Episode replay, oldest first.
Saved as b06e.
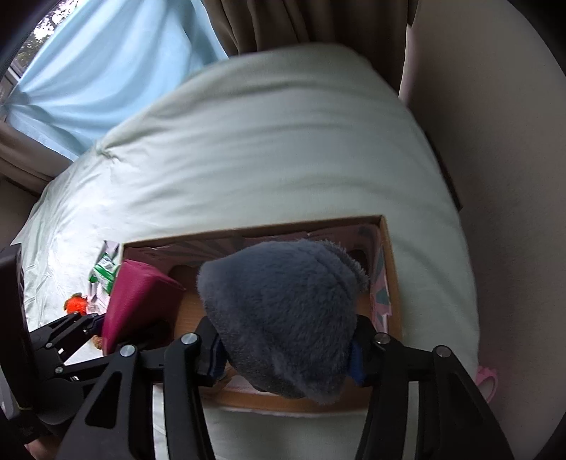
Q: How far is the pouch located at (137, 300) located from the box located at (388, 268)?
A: approximately 17.8 cm
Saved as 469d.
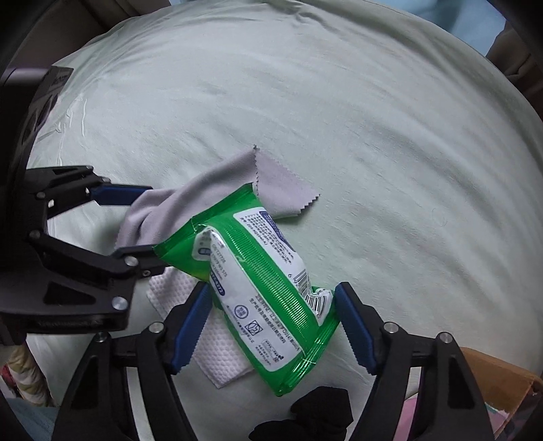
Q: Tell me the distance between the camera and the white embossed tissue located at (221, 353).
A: approximately 11.8 cm
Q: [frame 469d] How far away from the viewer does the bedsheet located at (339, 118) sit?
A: approximately 13.9 cm
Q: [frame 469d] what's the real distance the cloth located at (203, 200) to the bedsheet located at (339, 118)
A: approximately 11.9 cm
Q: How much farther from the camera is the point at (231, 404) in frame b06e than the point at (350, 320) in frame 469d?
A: 5.5 cm
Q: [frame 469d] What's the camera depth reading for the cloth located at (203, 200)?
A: approximately 13.8 cm
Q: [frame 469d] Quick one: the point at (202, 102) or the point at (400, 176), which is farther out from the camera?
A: the point at (202, 102)
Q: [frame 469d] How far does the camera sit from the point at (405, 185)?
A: approximately 12.3 cm
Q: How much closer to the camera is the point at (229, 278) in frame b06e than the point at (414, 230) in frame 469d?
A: 2.8 cm
